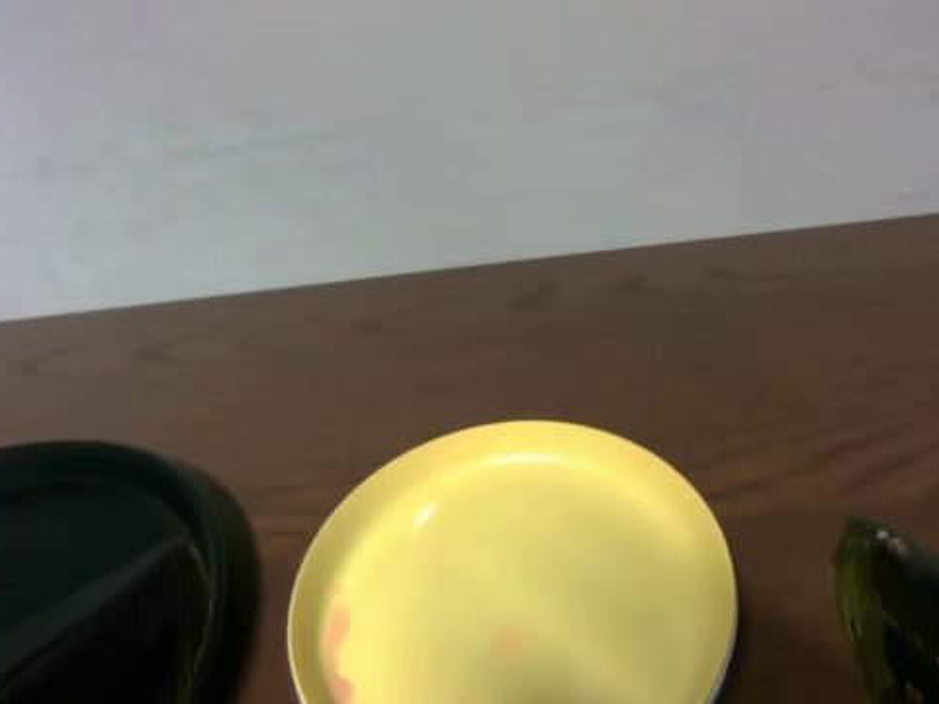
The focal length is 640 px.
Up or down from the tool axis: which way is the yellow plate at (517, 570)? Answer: Down
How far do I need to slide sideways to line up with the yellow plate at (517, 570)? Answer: Right: 0.007 metres
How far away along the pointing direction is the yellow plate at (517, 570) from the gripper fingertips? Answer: 0.154 metres
